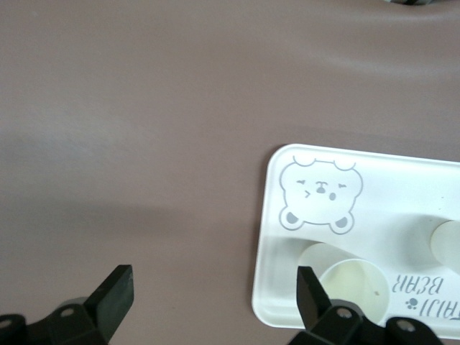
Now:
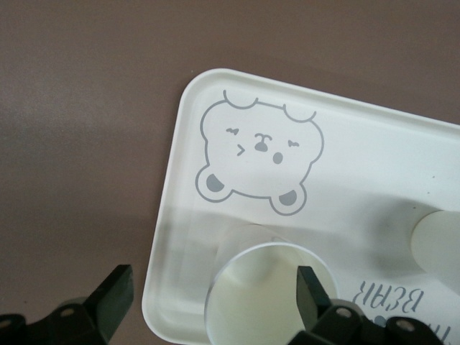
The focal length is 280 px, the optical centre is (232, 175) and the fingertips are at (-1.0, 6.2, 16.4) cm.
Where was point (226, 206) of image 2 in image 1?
[300, 232]
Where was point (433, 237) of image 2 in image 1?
[445, 241]
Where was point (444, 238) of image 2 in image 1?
[453, 241]
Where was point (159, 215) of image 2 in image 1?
[259, 243]
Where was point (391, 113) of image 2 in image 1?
[408, 159]
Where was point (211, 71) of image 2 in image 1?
[286, 146]
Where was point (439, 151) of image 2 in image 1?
[444, 179]
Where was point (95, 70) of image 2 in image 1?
[206, 150]
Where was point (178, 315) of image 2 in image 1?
[275, 308]
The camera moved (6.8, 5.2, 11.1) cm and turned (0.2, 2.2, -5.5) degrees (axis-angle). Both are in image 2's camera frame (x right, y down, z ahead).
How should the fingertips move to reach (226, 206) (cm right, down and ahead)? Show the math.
In image 1: (300, 232)
Lens distortion: small
Without the rotation = (300, 232) rotated by (-0.2, -2.2, 5.5) degrees = (283, 238)
Disparity in x = 283 - 226 = 57 px
Pixels from centre = 283 - 232 = 51 px
Depth = (focal length * move right - pixels from centre * move ahead) / disparity = (280 * 6.8 - 51 * 11.1) / 57 = (1904 - 566.1) / 57 = 1337.9 / 57 = 23.5 cm
Right of the camera = (x - centre x) * depth / focal length = (226 - 232) * 23.5 / 280 = -0.5 cm
Down from the camera = (y - centre y) * depth / focal length = (206 - 175) * 23.5 / 280 = 2.6 cm
From the fingertips = (right, down, depth) - fingertips = (-0.5, 2.6, 23.5) - (-1.0, 6.2, 16.4) = (0.5, -3.6, 7.1) cm
Between the fingers? no
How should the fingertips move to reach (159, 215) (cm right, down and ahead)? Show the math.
In image 1: (259, 243)
Lens distortion: small
Without the rotation = (259, 243) rotated by (-0.2, -2.2, 5.5) degrees = (242, 246)
Disparity in x = 242 - 159 = 83 px
Pixels from centre = 242 - 232 = 10 px
Depth = (focal length * move right - pixels from centre * move ahead) / disparity = (280 * 6.8 - 10 * 11.1) / 83 = (1904 - 111) / 83 = 1793 / 83 = 21.6 cm
Right of the camera = (x - centre x) * depth / focal length = (159 - 232) * 21.6 / 280 = -5.6 cm
Down from the camera = (y - centre y) * depth / focal length = (215 - 175) * 21.6 / 280 = 3.1 cm
From the fingertips = (right, down, depth) - fingertips = (-5.6, 3.1, 21.6) - (-1.0, 6.2, 16.4) = (-4.6, -3.1, 5.2) cm
Between the fingers? no
